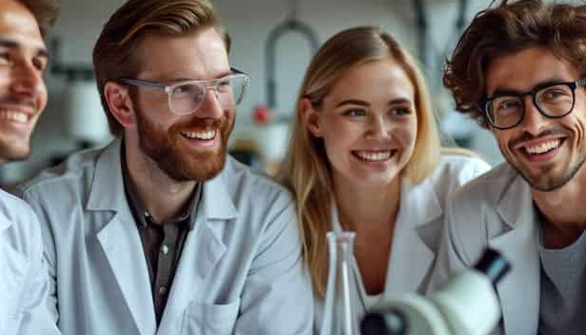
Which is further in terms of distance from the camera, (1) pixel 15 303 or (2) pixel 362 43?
(2) pixel 362 43

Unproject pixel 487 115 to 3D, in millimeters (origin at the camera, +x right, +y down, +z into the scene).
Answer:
(381, -101, 2505)

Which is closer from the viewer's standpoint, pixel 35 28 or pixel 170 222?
pixel 35 28

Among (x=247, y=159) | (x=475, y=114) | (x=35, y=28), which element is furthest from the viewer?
(x=247, y=159)

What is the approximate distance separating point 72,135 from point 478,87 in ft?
9.49

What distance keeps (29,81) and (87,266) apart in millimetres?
550

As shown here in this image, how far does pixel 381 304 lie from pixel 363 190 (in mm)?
1482

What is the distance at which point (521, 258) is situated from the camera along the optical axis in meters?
2.53

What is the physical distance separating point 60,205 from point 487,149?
9.17 feet

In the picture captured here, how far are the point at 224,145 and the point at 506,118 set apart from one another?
586mm

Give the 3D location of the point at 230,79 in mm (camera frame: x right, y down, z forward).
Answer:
(-128, -180, 2642)

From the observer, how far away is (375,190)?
9.29 feet

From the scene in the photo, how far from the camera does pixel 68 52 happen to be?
17.6 ft

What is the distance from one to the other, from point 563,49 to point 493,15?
16 cm

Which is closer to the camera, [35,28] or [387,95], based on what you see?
[35,28]

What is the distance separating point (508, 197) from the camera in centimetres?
261

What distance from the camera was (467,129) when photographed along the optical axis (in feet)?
16.5

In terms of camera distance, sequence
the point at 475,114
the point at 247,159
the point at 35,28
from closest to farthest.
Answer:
the point at 35,28
the point at 475,114
the point at 247,159

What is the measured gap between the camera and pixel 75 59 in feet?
17.6

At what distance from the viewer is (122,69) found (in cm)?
268

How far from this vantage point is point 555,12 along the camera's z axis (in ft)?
8.03

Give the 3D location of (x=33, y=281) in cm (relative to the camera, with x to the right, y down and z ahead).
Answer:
(-46, 20, 230)

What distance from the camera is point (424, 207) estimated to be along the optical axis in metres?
2.83
